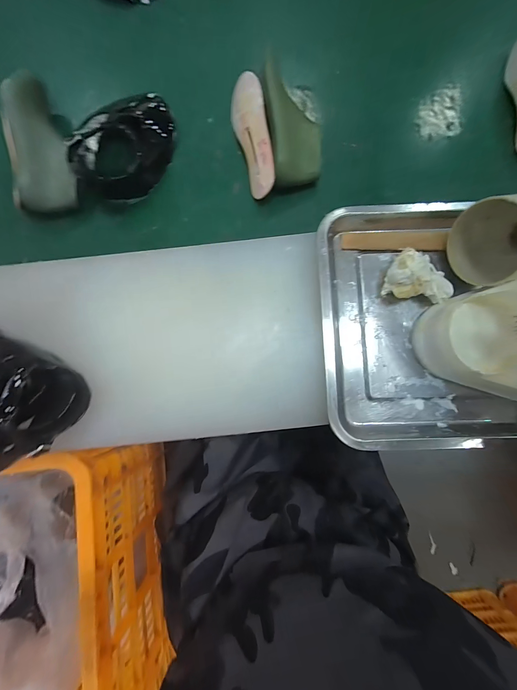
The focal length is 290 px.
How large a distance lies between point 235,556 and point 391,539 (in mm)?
220

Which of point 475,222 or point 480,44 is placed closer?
point 475,222

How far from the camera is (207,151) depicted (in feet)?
1.457

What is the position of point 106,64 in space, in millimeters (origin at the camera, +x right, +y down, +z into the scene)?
(-294, -542, 552)

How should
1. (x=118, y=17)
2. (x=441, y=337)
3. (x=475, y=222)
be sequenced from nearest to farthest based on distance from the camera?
(x=441, y=337), (x=475, y=222), (x=118, y=17)

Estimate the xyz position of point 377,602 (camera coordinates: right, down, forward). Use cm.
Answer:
(9.5, 20.4, 22.6)

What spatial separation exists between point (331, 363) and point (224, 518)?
0.252m

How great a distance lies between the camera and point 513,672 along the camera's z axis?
18.3 cm

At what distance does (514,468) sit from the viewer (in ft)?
3.036

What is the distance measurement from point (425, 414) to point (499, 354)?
0.098 metres

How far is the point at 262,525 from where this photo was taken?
35.7cm

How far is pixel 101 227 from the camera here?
42.3cm

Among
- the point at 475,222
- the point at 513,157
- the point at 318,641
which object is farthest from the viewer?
the point at 513,157

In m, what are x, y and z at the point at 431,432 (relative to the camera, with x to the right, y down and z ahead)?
(0.205, 0.104, 0.338)

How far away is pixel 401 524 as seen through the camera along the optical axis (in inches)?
16.79

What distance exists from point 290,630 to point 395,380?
25.5 cm

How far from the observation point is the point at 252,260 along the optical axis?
36.1 centimetres

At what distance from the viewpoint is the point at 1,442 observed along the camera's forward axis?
278mm

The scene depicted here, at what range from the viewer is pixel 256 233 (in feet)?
1.404

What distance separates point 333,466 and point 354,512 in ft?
0.218

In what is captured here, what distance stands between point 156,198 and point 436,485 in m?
1.236

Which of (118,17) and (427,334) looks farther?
(118,17)

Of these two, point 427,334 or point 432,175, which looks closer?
point 427,334
